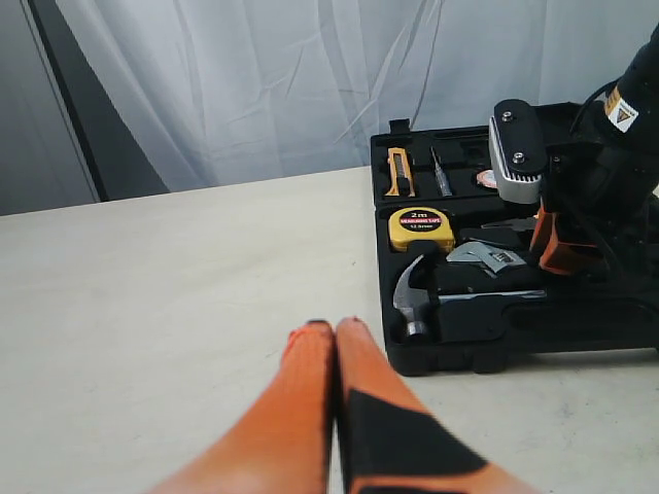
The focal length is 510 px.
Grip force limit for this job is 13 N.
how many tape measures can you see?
Just one
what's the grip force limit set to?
13 N
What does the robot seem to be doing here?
It seems to be picking or placing a tool in the kit.
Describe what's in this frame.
A black tool case with a hammer, a yellow tape measure and other hand tools sits open on a pale tabletop, with a black robot gripper reaching over its right side and orange-and-black gripper fingers in the foreground.
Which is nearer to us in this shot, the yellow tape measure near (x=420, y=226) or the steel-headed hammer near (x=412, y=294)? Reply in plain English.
The steel-headed hammer, I think.
